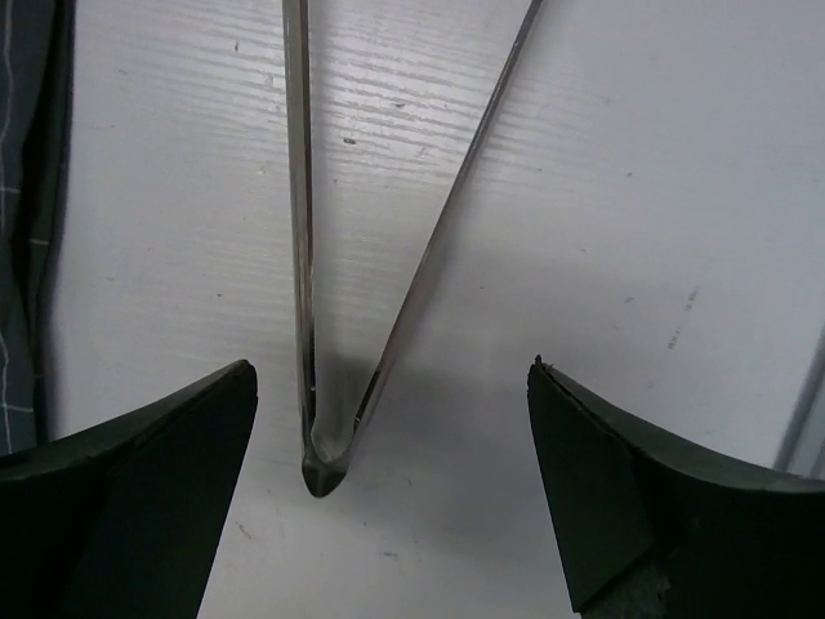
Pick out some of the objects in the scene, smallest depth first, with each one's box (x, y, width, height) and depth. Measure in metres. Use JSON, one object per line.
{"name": "dark striped cloth", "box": [0, 0, 73, 455], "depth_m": 0.175}
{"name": "metal tongs", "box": [282, 0, 261, 498], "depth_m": 0.208}

